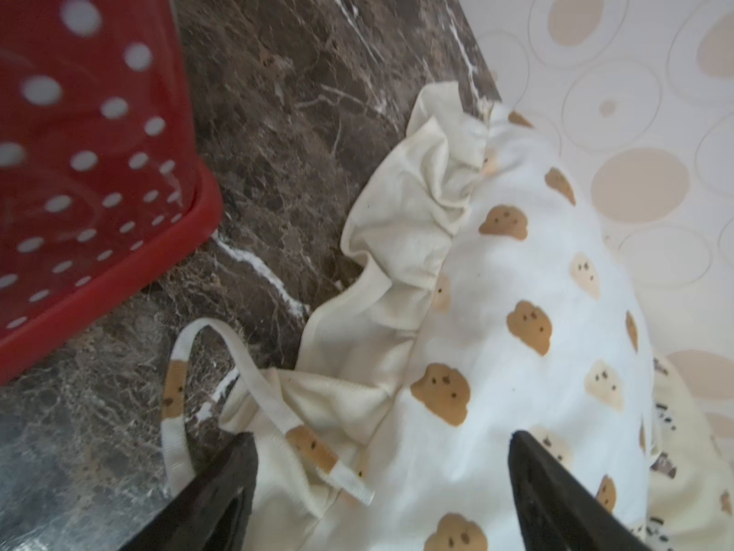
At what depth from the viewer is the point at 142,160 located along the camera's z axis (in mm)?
106

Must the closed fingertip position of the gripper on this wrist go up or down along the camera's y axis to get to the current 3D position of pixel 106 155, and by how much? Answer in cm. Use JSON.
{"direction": "up", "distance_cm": 8.3}

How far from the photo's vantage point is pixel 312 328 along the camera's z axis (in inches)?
9.09

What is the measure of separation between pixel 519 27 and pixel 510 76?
0.05 meters

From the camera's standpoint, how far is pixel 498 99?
0.43 metres

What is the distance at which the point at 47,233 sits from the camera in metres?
0.10

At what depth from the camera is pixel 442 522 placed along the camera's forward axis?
173 mm

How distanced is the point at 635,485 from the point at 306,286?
0.32m

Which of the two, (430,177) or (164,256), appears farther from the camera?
(430,177)

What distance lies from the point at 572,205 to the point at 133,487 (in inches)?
14.63

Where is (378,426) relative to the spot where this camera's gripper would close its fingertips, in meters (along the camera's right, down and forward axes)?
(0.003, 0.044, 0.111)

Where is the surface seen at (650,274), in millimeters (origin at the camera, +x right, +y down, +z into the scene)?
(445, -1, 461)

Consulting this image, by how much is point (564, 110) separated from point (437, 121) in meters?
0.25

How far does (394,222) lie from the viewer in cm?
26.7

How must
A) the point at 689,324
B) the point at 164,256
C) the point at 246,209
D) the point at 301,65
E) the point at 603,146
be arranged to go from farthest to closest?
1. the point at 689,324
2. the point at 603,146
3. the point at 301,65
4. the point at 246,209
5. the point at 164,256

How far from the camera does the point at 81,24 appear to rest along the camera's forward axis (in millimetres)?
65

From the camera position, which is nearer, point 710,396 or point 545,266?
point 545,266

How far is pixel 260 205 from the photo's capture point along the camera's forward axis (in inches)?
9.07

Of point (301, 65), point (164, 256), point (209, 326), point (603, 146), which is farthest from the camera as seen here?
point (603, 146)

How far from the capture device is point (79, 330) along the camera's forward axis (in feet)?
0.52

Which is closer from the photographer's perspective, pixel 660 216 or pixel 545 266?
pixel 545 266

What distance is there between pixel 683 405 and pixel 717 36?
420 millimetres

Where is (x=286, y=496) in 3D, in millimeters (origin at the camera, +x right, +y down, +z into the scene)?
(-45, 117, 178)

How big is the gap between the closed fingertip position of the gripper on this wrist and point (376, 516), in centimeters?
10.8

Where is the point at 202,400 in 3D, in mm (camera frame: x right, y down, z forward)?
(-102, 73, 197)

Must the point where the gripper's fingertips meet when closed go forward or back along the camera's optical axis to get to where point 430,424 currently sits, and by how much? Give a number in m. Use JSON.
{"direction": "forward", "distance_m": 0.097}

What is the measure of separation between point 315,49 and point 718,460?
2.150ft
